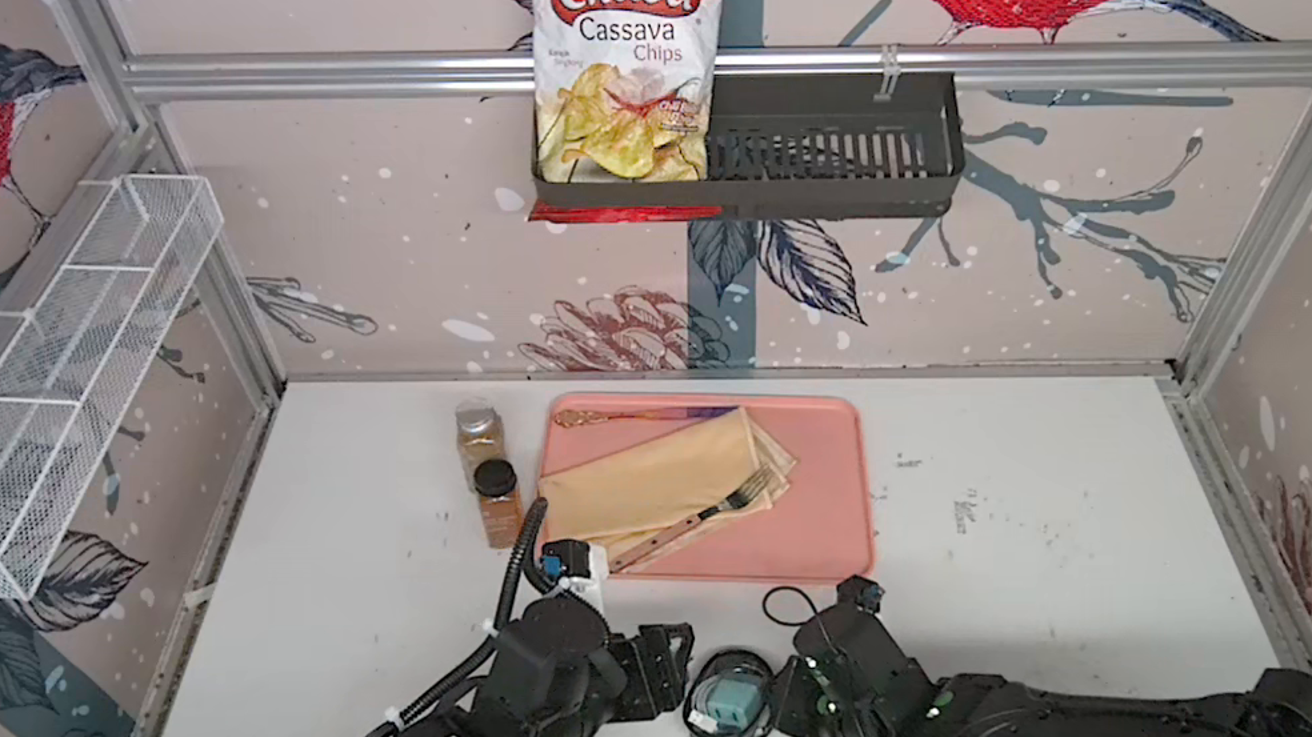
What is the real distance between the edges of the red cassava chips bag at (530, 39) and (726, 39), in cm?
17.5
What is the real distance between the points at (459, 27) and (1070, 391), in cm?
83.6
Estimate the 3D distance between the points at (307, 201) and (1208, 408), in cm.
113.4
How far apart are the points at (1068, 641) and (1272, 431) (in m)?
0.375
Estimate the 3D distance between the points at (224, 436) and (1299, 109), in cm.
125.6
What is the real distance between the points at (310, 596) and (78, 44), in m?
0.572
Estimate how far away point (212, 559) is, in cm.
110.9
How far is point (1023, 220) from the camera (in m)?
1.117
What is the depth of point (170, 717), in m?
0.958
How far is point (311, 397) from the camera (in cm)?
121.9
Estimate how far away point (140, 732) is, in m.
0.980
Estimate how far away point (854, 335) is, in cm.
123.8
